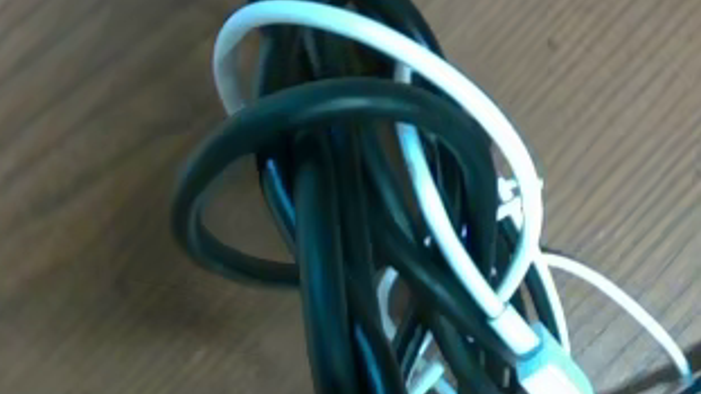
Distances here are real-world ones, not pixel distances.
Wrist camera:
Say how far pixel [50, 154] is from pixel [659, 242]. -> About 199mm apart.
Between pixel [102, 23] and pixel [641, 233], what's the distance? -> Around 191mm.
Pixel [23, 388] and pixel [183, 388]: distance? -> It comes to 52mm.
Tell me the distance from the viewpoint to pixel [167, 244]. -> 240mm from the camera.
